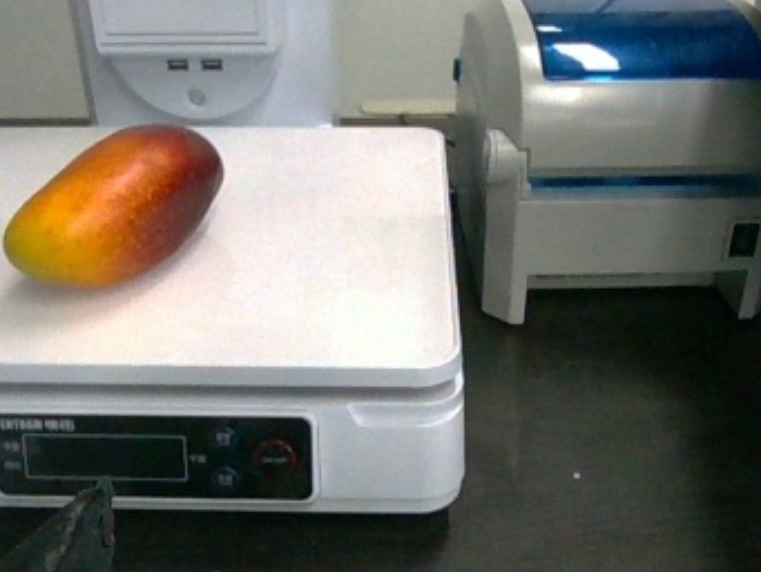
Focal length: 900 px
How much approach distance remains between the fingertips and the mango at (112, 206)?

281 mm

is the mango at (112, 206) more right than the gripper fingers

nope

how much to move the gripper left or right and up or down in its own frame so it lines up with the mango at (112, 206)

131 mm to the left; 86 mm down

